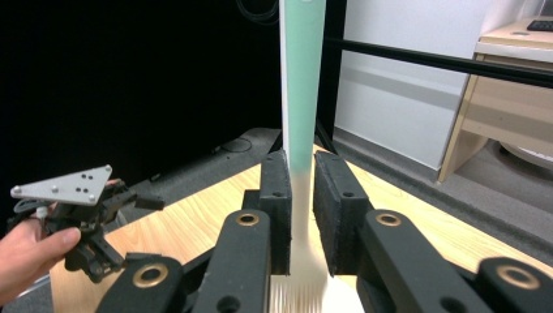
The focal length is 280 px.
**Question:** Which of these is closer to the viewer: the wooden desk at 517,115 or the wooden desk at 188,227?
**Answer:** The wooden desk at 188,227

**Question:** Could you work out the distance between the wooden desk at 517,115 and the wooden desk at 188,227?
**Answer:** 52.2 inches

